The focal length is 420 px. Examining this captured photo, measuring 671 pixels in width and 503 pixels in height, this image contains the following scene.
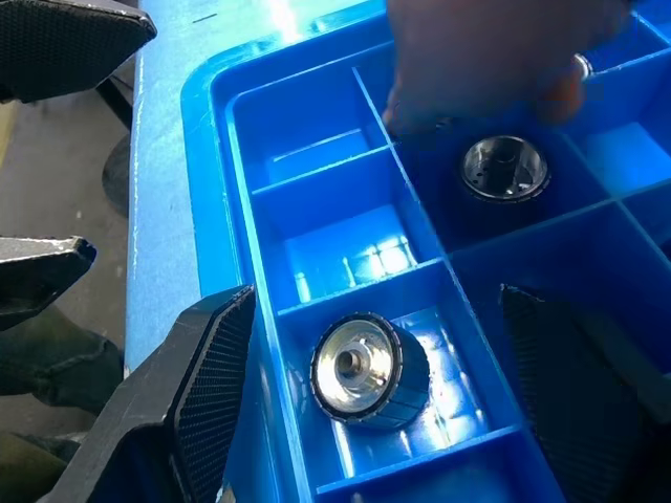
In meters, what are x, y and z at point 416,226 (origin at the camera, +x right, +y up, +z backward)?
(0.032, 0.009, -0.149)

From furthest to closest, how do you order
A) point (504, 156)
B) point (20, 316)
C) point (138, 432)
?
point (504, 156) → point (20, 316) → point (138, 432)

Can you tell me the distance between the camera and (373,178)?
160 mm

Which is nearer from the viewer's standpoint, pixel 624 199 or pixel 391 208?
pixel 624 199

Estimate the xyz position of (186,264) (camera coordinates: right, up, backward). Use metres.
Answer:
(-0.064, -0.006, -0.189)

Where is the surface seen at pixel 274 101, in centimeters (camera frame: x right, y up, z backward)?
(-2.3, 6.4, -17.6)

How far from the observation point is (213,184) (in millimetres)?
141

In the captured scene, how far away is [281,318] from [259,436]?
3.7cm

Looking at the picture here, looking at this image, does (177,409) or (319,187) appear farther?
(319,187)

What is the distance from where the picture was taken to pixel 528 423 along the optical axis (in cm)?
9.8

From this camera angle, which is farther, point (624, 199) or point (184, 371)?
point (624, 199)

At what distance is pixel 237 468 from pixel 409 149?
0.117 m

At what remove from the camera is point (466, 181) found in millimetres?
149

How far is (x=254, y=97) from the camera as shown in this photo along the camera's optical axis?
0.566ft

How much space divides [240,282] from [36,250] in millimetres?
54

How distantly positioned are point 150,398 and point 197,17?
0.308 metres

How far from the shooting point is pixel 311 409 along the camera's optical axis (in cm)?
12.5

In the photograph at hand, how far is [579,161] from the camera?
134 millimetres

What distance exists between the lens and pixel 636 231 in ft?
0.384

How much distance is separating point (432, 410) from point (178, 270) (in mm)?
123

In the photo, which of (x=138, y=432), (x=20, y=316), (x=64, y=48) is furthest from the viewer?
(x=64, y=48)

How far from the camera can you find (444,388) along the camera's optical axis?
138mm
